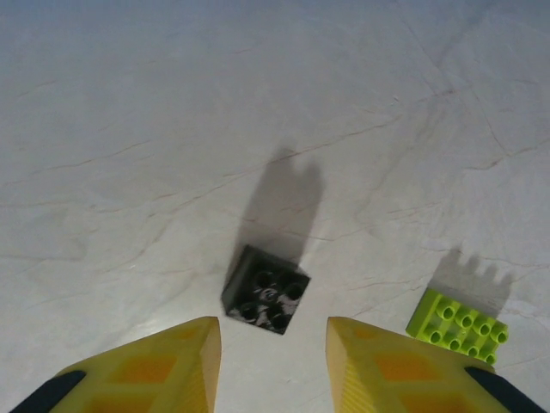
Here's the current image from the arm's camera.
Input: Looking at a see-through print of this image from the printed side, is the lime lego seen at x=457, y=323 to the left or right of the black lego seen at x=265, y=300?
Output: Right.
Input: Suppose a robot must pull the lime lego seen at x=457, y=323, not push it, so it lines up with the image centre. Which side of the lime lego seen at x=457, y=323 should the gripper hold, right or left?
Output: Left.
